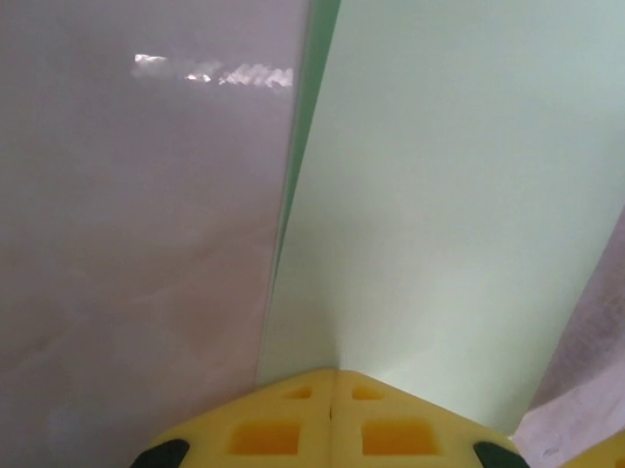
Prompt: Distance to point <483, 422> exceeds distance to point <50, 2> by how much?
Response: 8.3 cm

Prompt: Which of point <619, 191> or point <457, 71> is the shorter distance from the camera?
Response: point <457, 71>

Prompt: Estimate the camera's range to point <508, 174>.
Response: 8.6 cm

